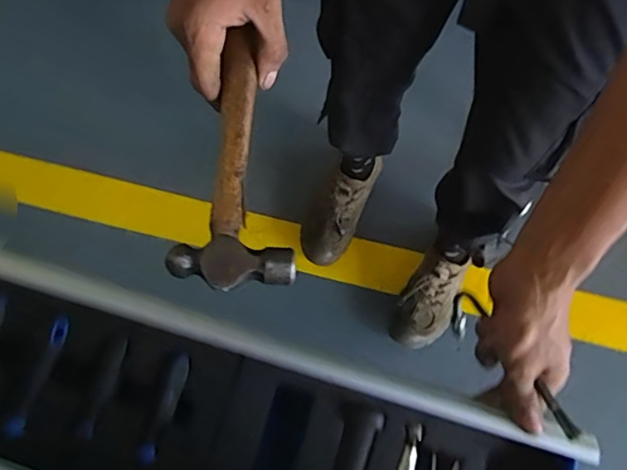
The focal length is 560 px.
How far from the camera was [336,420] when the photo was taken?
0.491m

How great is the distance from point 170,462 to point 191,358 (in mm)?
89

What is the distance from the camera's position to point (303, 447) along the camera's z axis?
0.486 metres

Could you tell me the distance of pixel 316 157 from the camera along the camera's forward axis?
1.183 meters

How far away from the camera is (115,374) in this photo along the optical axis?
1.643ft

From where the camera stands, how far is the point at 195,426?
1.609 feet

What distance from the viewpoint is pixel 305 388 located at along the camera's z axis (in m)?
0.501

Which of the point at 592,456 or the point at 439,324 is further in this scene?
the point at 439,324

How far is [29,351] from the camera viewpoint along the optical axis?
0.501 m

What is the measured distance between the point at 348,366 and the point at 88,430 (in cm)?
23.7

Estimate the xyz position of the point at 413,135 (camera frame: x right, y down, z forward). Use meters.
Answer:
(0.204, -0.204, 1.144)

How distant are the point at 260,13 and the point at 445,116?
2.503 ft

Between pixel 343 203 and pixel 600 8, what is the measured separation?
69.7 cm

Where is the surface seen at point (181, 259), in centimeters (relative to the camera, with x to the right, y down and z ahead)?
(-9.5, 1.8, 39.7)

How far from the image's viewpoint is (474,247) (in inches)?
39.78

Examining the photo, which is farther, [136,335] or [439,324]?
[439,324]

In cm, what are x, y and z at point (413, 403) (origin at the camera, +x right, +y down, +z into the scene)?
(8.3, 14.1, 46.9)

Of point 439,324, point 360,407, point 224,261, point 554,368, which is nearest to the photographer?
point 224,261

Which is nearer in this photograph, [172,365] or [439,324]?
[172,365]

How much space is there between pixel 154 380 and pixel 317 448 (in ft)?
0.520

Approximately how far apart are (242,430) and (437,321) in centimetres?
69.0

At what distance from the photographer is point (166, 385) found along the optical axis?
497mm

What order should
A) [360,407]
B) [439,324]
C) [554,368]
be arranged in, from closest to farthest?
[554,368] < [360,407] < [439,324]
